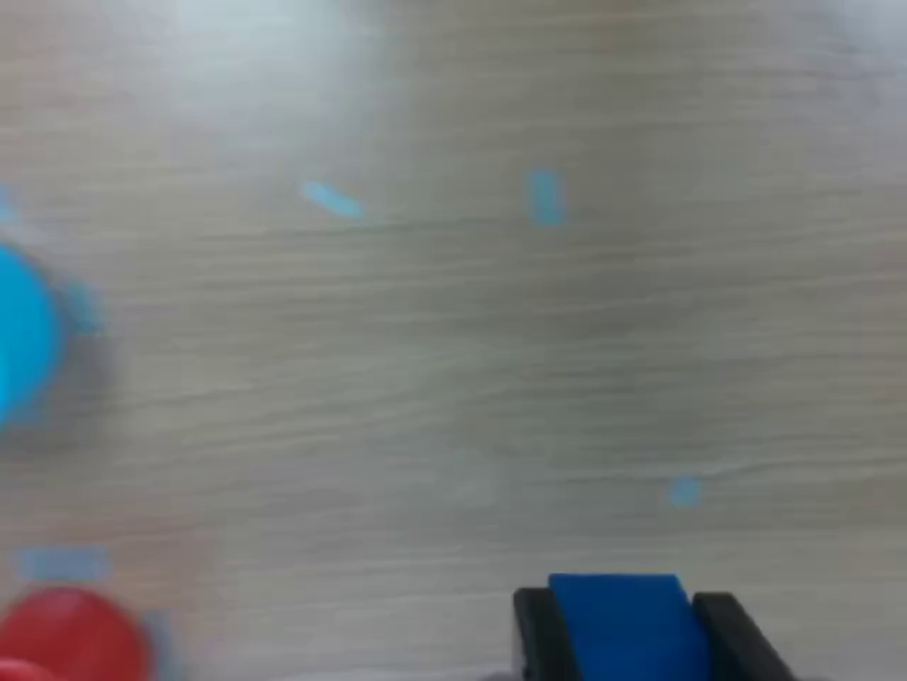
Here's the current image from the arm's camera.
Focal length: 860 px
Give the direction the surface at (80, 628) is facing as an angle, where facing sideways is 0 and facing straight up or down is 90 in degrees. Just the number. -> 6
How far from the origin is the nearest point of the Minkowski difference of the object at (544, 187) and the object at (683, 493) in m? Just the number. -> 0.13
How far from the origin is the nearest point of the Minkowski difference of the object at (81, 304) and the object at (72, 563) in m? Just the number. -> 0.11
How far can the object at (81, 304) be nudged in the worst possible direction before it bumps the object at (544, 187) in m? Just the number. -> 0.20
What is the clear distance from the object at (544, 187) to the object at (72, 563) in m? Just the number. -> 0.26
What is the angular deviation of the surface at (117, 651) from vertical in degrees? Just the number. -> 3
